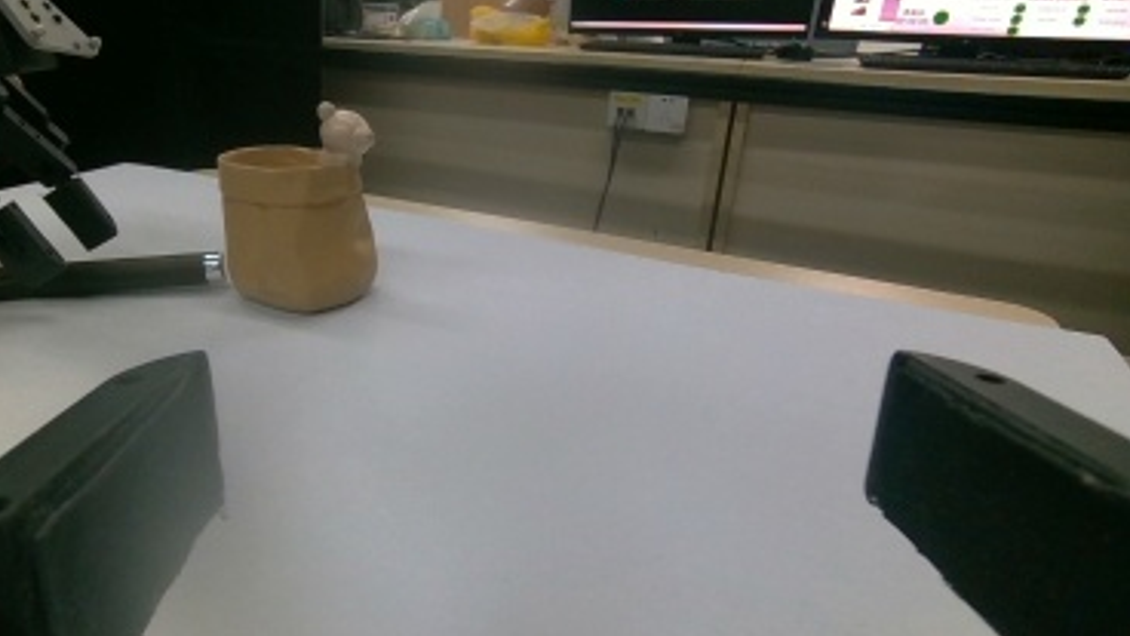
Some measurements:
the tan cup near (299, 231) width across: 2.9 in
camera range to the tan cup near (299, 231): 13.5 in
